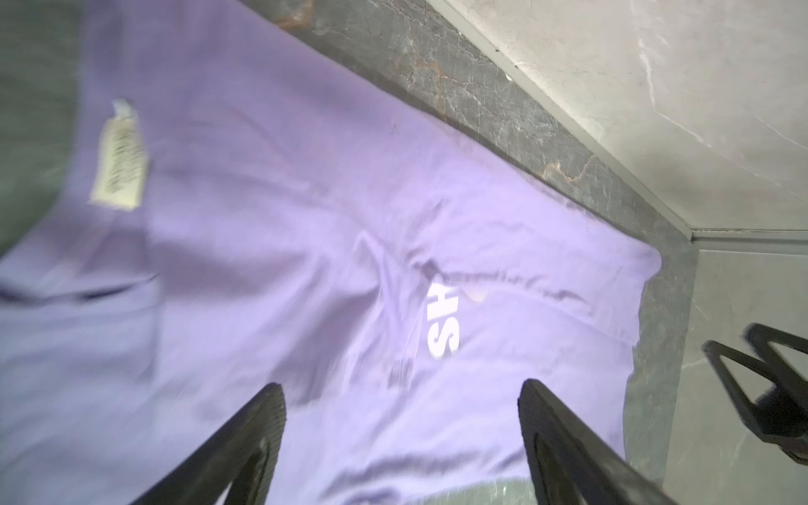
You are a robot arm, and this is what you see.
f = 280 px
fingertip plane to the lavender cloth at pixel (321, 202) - 12 centimeters
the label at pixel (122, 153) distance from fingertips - 17 centimeters
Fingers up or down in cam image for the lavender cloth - Up
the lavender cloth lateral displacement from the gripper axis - 5 centimeters to the left
